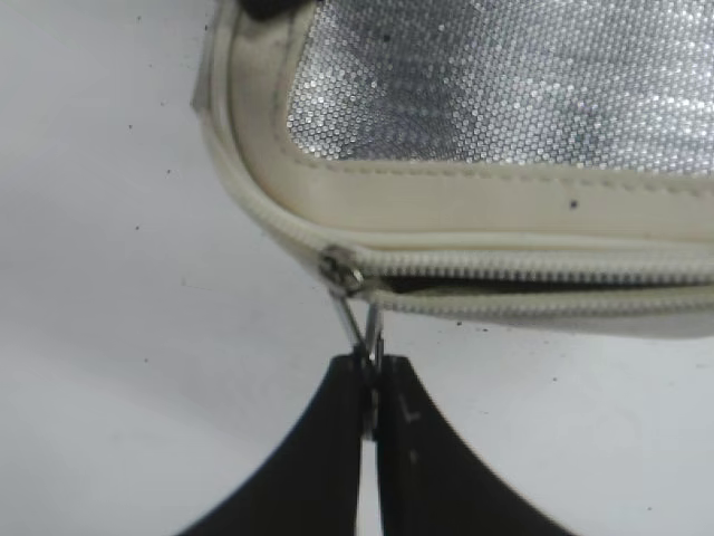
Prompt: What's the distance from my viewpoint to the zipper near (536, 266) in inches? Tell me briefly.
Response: It's roughly 3.7 inches from the lens.

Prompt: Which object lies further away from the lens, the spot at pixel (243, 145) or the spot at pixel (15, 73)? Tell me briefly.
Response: The spot at pixel (15, 73), I'd say.

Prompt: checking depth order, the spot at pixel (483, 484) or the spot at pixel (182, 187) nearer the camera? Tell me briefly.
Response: The closer one is the spot at pixel (483, 484).

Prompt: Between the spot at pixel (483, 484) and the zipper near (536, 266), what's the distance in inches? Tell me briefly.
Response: Roughly 1.5 inches.

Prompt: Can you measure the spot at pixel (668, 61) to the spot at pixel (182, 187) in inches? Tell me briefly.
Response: Somewhere around 8.1 inches.

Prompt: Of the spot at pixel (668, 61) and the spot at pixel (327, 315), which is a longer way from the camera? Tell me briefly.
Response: The spot at pixel (327, 315) is farther.

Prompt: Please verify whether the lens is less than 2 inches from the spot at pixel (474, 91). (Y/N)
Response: N

